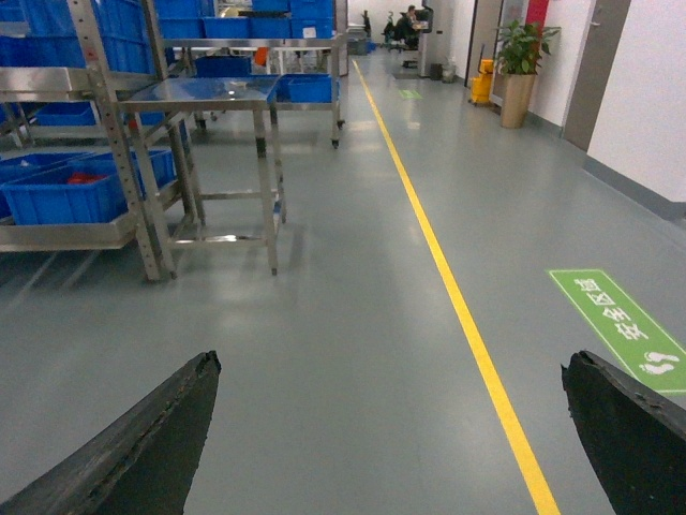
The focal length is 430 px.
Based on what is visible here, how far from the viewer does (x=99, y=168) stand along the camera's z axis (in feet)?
6.58

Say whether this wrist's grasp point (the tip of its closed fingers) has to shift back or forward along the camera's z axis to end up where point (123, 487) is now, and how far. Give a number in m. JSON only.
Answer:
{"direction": "back", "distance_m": 0.036}

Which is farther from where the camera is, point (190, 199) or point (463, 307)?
point (190, 199)

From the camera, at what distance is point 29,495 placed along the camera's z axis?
0.06 meters

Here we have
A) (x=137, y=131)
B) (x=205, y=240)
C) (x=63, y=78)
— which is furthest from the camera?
(x=205, y=240)

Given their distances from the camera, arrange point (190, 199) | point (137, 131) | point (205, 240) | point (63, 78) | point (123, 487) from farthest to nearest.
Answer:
1. point (190, 199)
2. point (205, 240)
3. point (137, 131)
4. point (63, 78)
5. point (123, 487)

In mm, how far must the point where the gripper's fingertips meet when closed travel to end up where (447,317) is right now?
1701

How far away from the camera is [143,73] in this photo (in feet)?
6.47

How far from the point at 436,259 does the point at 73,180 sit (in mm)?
1733

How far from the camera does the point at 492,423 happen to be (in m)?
1.29

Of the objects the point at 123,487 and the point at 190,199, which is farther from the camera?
the point at 190,199

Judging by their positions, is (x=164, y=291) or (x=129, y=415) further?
(x=164, y=291)

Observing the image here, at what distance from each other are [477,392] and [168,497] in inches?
56.76

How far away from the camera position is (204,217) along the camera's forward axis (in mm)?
2475

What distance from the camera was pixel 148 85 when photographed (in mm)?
1923

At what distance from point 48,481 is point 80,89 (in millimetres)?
1722

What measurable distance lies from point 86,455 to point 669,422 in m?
0.10

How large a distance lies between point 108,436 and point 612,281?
2296 mm

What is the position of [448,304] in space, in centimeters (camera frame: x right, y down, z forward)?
(41.1, 15.9, 182.4)

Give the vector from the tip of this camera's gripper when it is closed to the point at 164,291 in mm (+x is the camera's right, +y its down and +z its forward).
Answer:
(-836, 87, 1805)

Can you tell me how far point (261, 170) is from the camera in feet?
5.66

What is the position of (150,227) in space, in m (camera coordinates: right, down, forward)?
(-0.860, -0.166, 1.843)

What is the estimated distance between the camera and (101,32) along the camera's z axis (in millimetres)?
1723

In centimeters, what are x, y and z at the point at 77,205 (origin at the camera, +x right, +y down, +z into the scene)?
(-103.3, -23.1, 161.9)

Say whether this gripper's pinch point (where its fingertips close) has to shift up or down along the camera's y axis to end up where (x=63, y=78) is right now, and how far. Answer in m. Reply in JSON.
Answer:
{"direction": "up", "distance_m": 0.618}

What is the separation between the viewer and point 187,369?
0.09 metres
